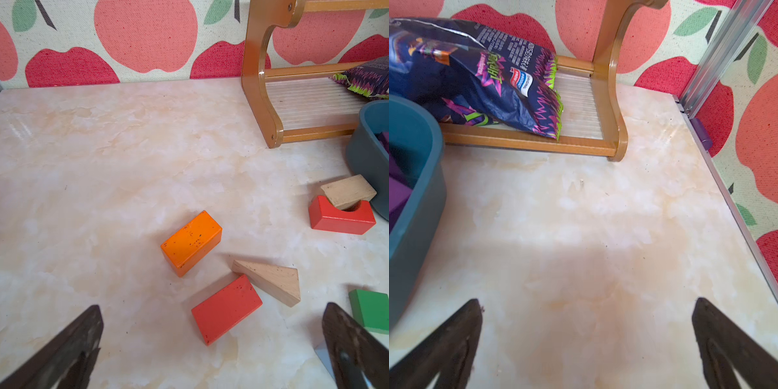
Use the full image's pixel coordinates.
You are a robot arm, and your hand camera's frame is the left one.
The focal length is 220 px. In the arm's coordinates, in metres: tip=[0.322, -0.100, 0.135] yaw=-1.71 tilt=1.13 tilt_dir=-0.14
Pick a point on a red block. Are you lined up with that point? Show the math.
Red block: pixel (225, 307)
Spot straight below the gripper: (207, 339)
Gap right in the picture ≈ 0.016 m
Gap up in the picture ≈ 0.023 m
Picture right, in the arm's axes = (cos(yaw), sin(yaw)) = (cos(-1.71), sin(-1.71)) = (-0.139, -0.990)
Picture up, in the arm's axes = (-sin(yaw), cos(yaw)) = (0.990, -0.139)
Move = gap right × picture right + gap up × picture up = 0.016 × (-0.139, -0.990) + 0.023 × (0.990, -0.139) = (0.021, -0.019) m
New position = tip + move = (0.322, -0.100) + (0.021, -0.019) = (0.343, -0.119) m
Distance to move = √(0.021² + (-0.019)²) = 0.028 m
Lined up (within 0.02 m)? 0.028 ≥ 0.02, so no
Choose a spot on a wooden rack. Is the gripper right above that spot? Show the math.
Wooden rack: pixel (253, 84)
Spot straight below the gripper: (207, 339)
Gap right in the picture ≈ 0.075 m
Gap up in the picture ≈ 0.339 m
Picture right, in the arm's axes = (cos(yaw), sin(yaw)) = (cos(-1.71), sin(-1.71)) = (-0.139, -0.990)
Picture up, in the arm's axes = (-sin(yaw), cos(yaw)) = (0.990, -0.139)
Move = gap right × picture right + gap up × picture up = 0.075 × (-0.139, -0.990) + 0.339 × (0.990, -0.139) = (0.325, -0.121) m
New position = tip + move = (0.322, -0.100) + (0.325, -0.121) = (0.647, -0.221) m
Distance to move = √(0.325² + (-0.121)²) = 0.347 m
Lined up (within 0.02 m)? 0.347 ≥ 0.02, so no
